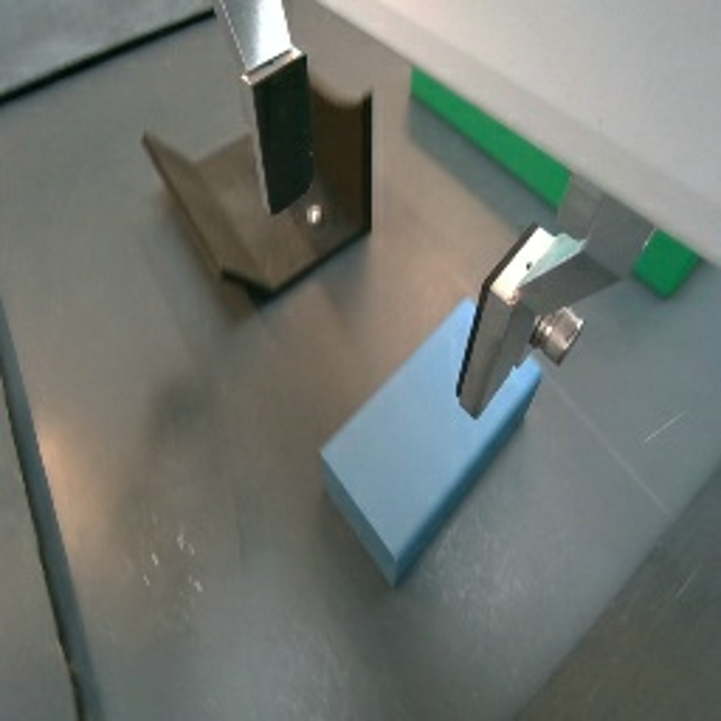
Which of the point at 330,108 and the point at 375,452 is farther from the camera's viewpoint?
the point at 330,108

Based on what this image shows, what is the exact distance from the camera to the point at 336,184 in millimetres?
302

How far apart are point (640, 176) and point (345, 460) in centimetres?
14.6

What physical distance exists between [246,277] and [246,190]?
0.267ft

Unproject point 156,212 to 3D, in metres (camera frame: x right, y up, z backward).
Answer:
(-0.141, 0.080, -0.314)

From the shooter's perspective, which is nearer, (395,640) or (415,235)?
(395,640)

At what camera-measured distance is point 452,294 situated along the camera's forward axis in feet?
0.90

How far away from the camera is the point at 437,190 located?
1.038 ft

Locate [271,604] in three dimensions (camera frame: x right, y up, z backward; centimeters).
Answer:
(-3.6, -8.2, -19.6)

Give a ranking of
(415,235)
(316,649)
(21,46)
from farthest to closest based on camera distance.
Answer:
(21,46), (415,235), (316,649)

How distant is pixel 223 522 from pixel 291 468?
3.8cm

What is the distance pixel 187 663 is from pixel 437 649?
0.11m

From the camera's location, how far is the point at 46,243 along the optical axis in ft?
0.99

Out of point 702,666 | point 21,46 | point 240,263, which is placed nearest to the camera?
point 702,666

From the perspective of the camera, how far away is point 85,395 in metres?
0.25

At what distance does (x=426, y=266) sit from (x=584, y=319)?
98mm

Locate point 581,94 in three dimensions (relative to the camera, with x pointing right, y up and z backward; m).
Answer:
(0.034, 0.029, -0.064)

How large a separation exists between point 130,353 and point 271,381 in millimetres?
88

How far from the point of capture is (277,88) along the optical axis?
14.2 cm

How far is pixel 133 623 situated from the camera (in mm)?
194

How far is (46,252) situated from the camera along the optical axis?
300 mm

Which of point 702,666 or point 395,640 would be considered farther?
point 395,640

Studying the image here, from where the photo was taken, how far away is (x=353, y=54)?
0.40 metres
